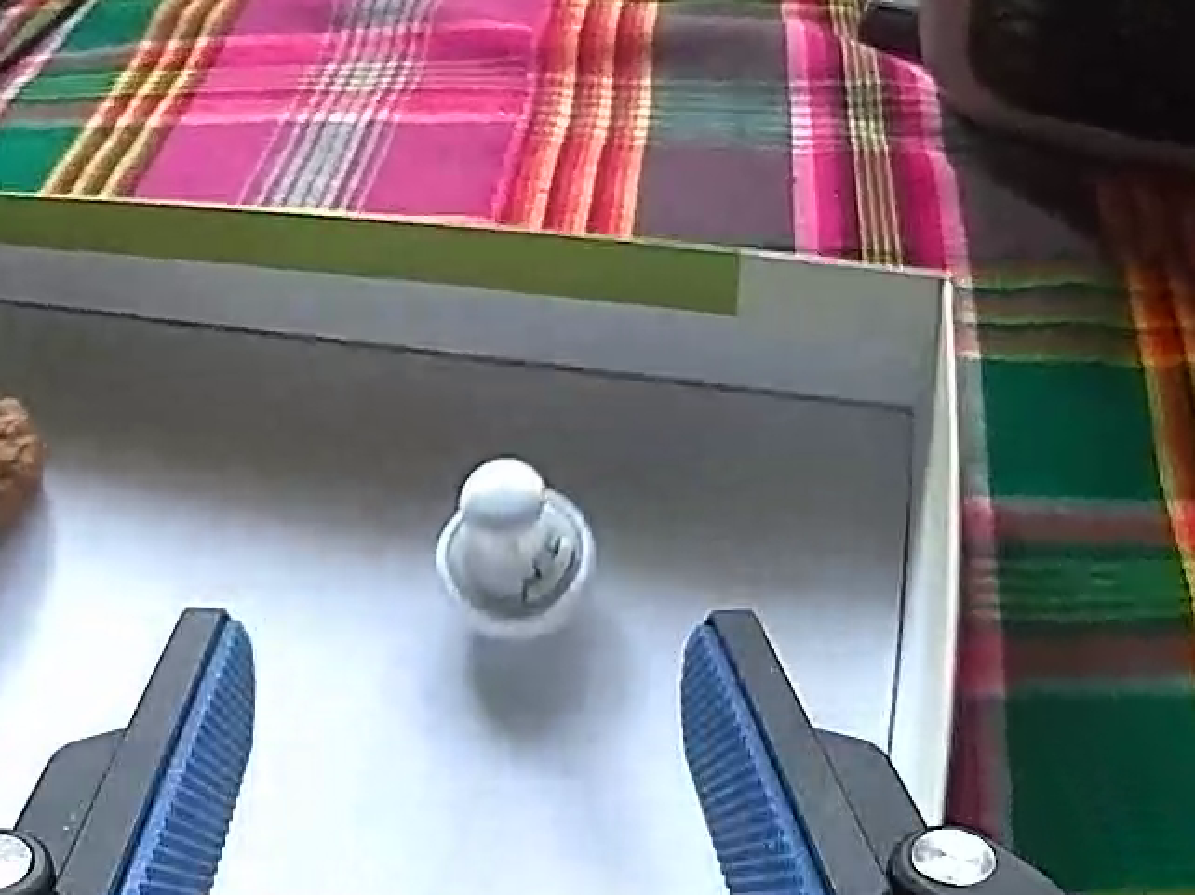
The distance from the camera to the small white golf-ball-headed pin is 6.9 inches.
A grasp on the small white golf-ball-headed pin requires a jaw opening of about 0.9 inches.
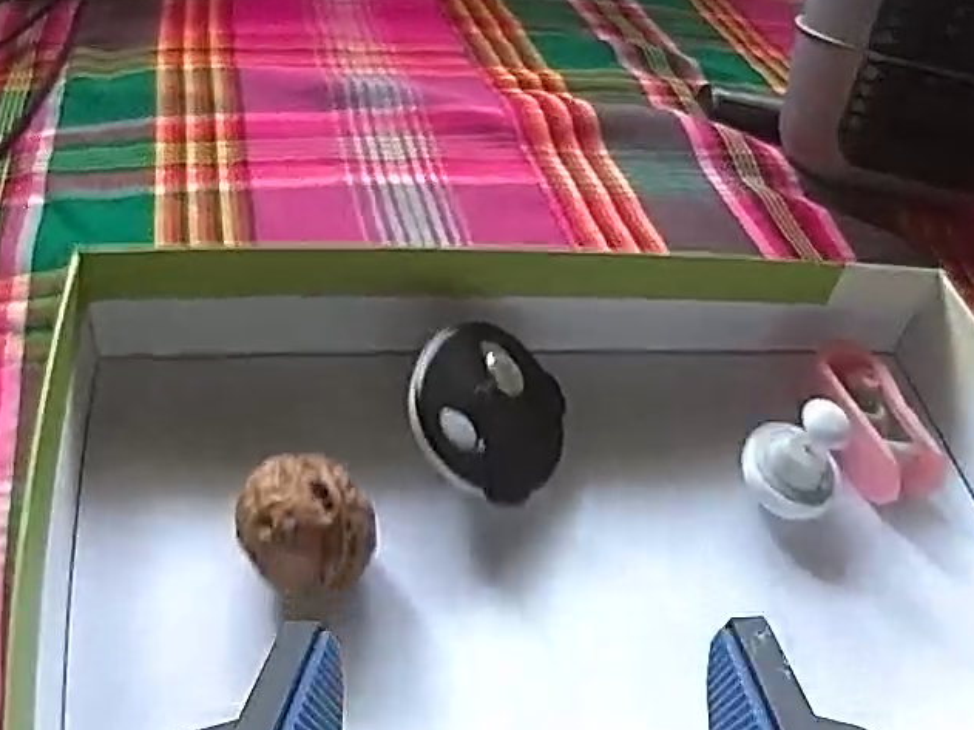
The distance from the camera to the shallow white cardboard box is 7.6 inches.
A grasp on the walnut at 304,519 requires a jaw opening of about 1.1 inches.
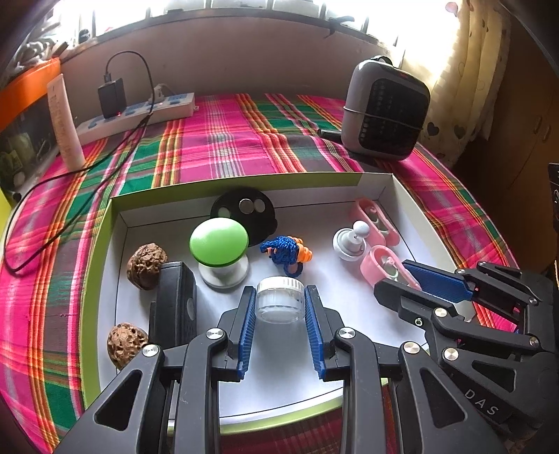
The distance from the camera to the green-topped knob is 4.5 inches.
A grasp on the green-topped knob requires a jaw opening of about 1.3 inches.
